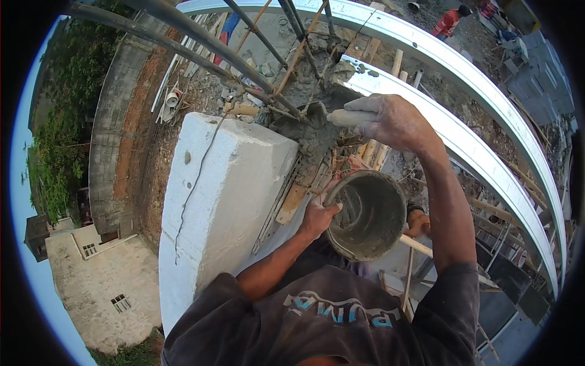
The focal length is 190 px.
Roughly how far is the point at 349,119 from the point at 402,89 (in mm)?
143

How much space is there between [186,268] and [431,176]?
402 mm

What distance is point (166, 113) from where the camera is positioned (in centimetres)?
379.0

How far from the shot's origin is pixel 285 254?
1.336 feet

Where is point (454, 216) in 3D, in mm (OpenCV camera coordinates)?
(226, 55, 194)

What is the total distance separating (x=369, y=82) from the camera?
0.316 m

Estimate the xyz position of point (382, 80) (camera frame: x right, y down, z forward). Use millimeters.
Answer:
(171, -193, 309)

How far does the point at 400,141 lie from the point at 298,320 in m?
0.279

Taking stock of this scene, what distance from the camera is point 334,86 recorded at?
0.340 m

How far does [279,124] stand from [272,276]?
359 mm

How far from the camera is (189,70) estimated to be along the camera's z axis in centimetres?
388.4

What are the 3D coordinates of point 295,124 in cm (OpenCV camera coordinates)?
(-0.5, -12.8, 43.7)

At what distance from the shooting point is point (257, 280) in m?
0.352

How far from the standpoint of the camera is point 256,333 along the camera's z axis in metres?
0.165

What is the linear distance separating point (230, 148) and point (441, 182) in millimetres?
275

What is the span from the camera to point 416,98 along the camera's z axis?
29.4cm

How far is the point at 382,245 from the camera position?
0.529 m

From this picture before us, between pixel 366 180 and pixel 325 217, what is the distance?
263 millimetres
